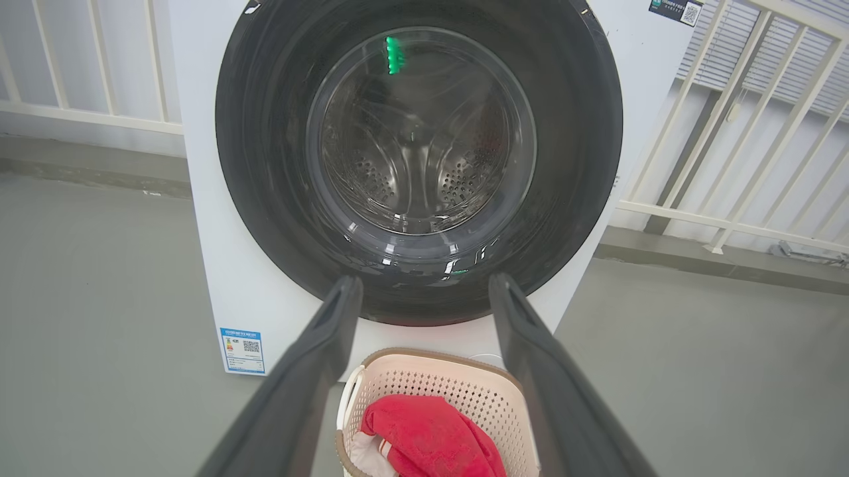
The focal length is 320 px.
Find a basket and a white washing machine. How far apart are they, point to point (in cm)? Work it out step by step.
Basket: at (399, 371), depth ≈ 55.2 cm
White washing machine: at (411, 128), depth ≈ 43.8 cm
Offset across the image ≈ 38.3 cm
Depth offset = 55.2 - 43.8 = 11.4 cm
Straight-line distance = √(offset across the image² + depth offset²) = √(38.3² + 11.4²) = 40.0 cm
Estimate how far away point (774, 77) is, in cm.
113.7
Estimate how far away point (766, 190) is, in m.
1.33
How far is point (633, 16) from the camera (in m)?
0.36
